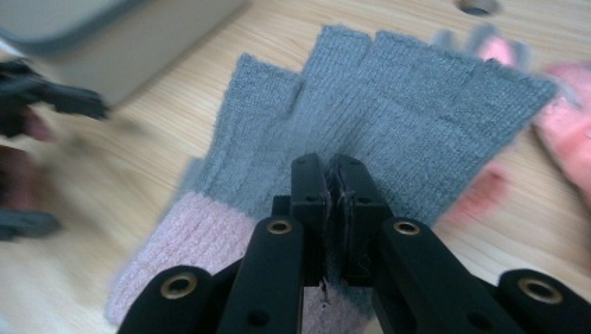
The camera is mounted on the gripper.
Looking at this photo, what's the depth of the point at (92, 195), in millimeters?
Roughly 255 millimeters.

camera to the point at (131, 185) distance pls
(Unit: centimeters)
Close to 25.8 centimeters.

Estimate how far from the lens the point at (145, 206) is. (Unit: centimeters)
About 24.6 centimeters from the camera.

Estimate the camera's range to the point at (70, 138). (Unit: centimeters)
Approximately 29.2 centimeters.

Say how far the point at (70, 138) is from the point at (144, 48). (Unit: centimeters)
Around 11.4 centimeters, point to point.

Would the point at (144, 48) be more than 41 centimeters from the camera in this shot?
No

